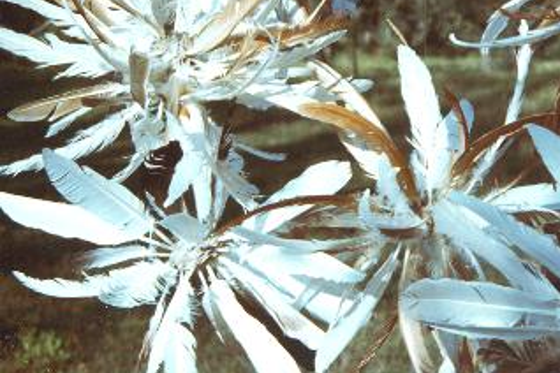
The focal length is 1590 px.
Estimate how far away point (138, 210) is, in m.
1.49
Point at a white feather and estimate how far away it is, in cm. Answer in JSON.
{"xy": [354, 315], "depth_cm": 137.3}
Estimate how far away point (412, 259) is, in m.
1.41
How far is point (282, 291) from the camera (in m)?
1.44
